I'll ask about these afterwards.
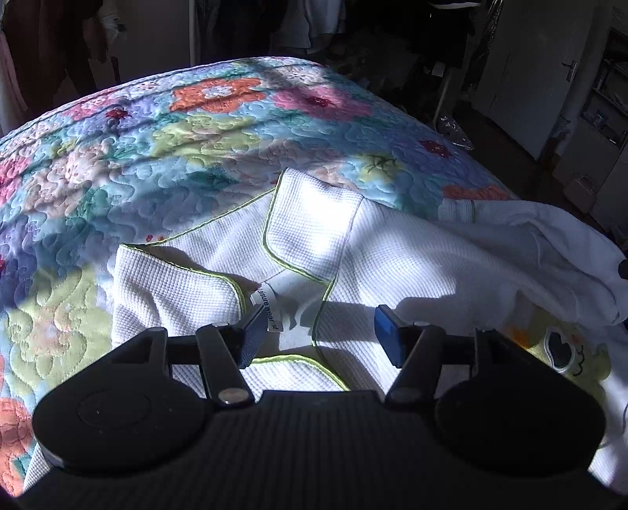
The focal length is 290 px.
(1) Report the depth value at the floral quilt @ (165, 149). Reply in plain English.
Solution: The floral quilt @ (165, 149) sits about 308 mm away.
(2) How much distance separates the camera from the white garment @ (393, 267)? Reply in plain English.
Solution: Roughly 191 mm from the viewpoint.
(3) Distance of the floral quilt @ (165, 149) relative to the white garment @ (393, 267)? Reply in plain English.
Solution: Straight line: 292 mm.
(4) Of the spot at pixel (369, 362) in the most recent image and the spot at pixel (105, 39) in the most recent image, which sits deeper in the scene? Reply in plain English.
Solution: the spot at pixel (105, 39) in the most recent image
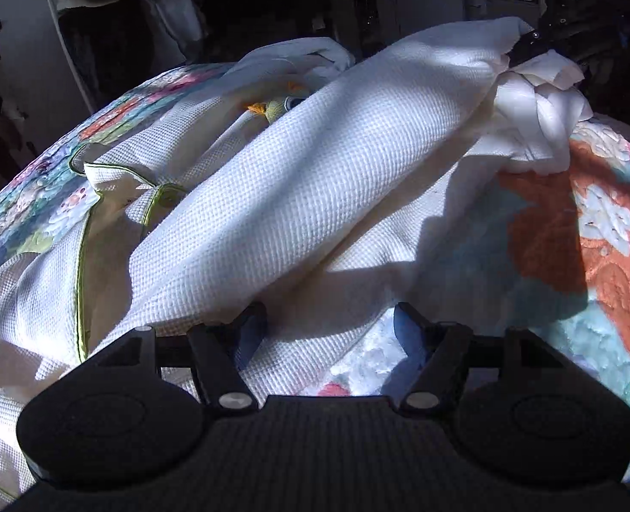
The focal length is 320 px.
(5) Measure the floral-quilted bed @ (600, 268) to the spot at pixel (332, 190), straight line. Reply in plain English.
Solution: Just about 165 mm.
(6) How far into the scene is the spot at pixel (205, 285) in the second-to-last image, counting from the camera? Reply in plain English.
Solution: 188 mm or so.
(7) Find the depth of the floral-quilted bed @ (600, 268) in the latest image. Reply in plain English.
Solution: I'd estimate 133 mm.
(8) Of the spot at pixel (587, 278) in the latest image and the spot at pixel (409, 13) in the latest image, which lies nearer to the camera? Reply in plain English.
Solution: That would be the spot at pixel (587, 278) in the latest image.
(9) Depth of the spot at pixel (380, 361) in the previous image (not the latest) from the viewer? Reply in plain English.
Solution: About 174 mm from the camera.
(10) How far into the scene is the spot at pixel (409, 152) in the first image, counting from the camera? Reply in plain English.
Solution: It's about 352 mm away.
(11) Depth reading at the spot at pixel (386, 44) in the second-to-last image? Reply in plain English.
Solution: Maybe 1165 mm.
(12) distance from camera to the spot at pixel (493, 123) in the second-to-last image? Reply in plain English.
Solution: Close to 2316 mm.
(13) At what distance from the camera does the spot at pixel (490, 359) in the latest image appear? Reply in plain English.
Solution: About 84 mm from the camera.
